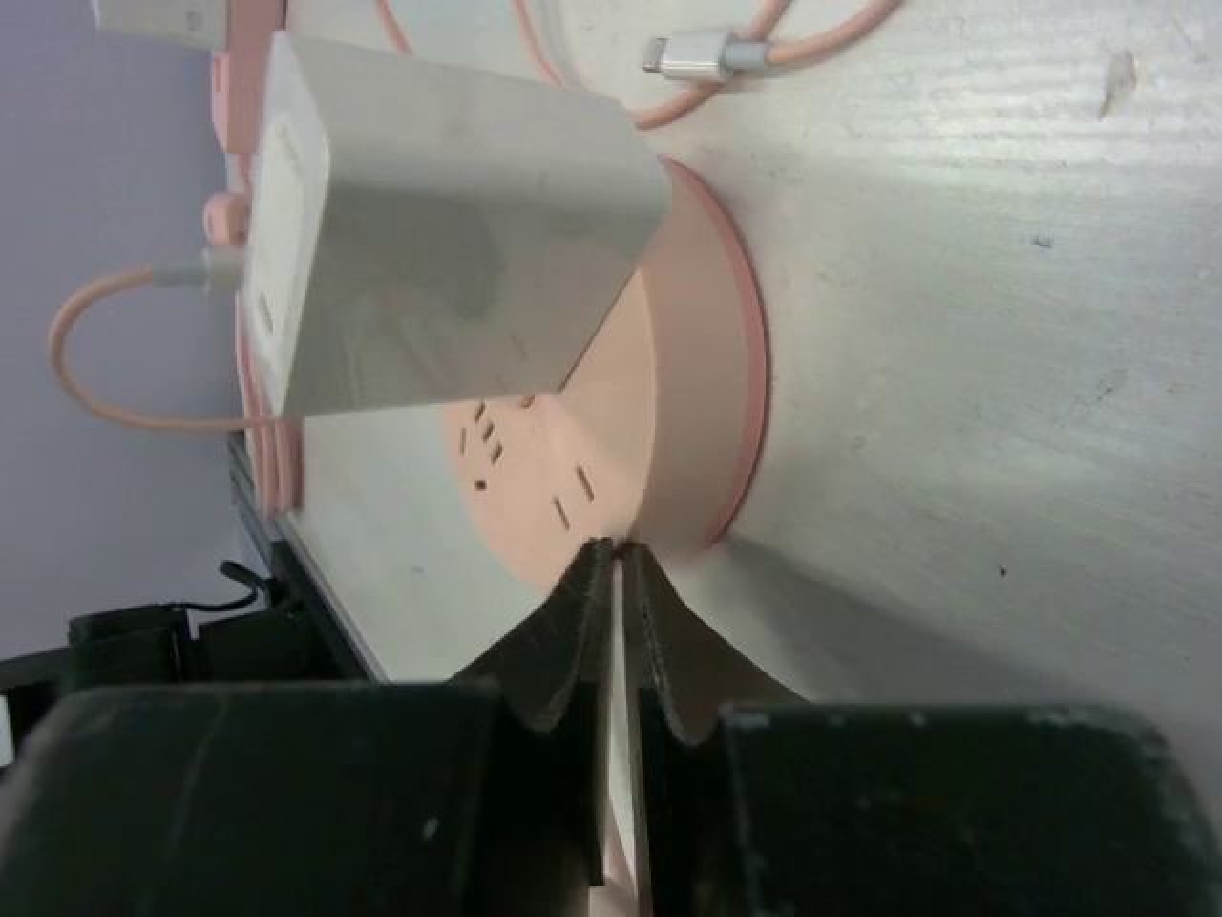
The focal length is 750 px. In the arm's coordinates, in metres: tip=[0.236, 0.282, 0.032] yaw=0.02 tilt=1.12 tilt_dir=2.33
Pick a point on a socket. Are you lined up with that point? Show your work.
Socket: pixel (659, 440)
Going straight down, the gripper lands at: (700, 545)
Gap right in the picture ≈ 0.013 m (as if seen from straight overhead; perspective puts the point's pixel left of the landing spot)
Gap up in the picture ≈ 0.026 m
Picture right, in the arm's axes = (cos(yaw), sin(yaw)) = (cos(0.02), sin(0.02)) = (1.000, 0.020)
Picture up, in the arm's axes = (-sin(yaw), cos(yaw)) = (-0.020, 1.000)
Move = gap right × picture right + gap up × picture up = 0.013 × (1.000, 0.020) + 0.026 × (-0.020, 1.000) = (0.012, 0.026) m
Goal = tip + move = (0.236, 0.282) + (0.012, 0.026) = (0.248, 0.308) m
Length of the move = √(0.012² + 0.026²) = 0.029 m
Lined up (within 0.02 m)? 0.029 ≥ 0.02, so no
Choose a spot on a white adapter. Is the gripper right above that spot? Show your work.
White adapter: pixel (440, 230)
Going straight down, the gripper lands at: (700, 545)
Gap right in the picture ≈ 0.015 m (as if seen from straight overhead; perspective puts the point's pixel left of the landing spot)
Gap up in the picture ≈ 0.059 m
Picture right, in the arm's axes = (cos(yaw), sin(yaw)) = (cos(0.02), sin(0.02)) = (1.000, 0.020)
Picture up, in the arm's axes = (-sin(yaw), cos(yaw)) = (-0.020, 1.000)
Move = gap right × picture right + gap up × picture up = 0.015 × (1.000, 0.020) + 0.059 × (-0.020, 1.000) = (0.014, 0.059) m
Goal = tip + move = (0.236, 0.282) + (0.014, 0.059) = (0.250, 0.341) m
Length of the move = √(0.014² + 0.059²) = 0.061 m
Lined up (within 0.02 m)? 0.061 ≥ 0.02, so no
